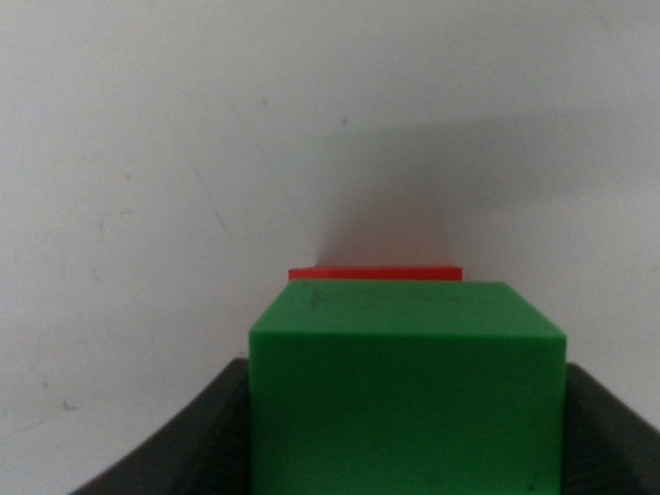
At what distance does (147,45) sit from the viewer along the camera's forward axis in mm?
227

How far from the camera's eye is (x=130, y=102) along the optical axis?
229mm

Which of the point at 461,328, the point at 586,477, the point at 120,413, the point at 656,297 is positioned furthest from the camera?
the point at 120,413

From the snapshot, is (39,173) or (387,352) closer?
(387,352)

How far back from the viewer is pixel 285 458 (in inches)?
4.34

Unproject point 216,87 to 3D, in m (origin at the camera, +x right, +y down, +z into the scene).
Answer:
(-0.040, -0.057, 0.225)

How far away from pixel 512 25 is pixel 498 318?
133mm

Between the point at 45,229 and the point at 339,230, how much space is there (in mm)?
106

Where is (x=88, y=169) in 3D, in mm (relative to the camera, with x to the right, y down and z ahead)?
(-86, -28, 231)

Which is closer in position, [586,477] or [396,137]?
[586,477]

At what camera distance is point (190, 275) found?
9.02 inches

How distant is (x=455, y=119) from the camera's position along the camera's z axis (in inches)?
8.61

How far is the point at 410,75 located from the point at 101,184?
0.12 metres

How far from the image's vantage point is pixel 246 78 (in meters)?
0.22

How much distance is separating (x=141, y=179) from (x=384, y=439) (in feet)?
0.50

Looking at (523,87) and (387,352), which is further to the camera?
(523,87)

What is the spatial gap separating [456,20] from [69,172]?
147mm

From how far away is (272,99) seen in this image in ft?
0.73

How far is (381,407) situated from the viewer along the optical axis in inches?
4.28

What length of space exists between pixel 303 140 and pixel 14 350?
0.425ft

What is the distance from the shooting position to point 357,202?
0.22 meters

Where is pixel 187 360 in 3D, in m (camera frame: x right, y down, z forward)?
(-0.051, 0.041, 0.231)

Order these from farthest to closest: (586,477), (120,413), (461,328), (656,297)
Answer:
(120,413)
(656,297)
(461,328)
(586,477)
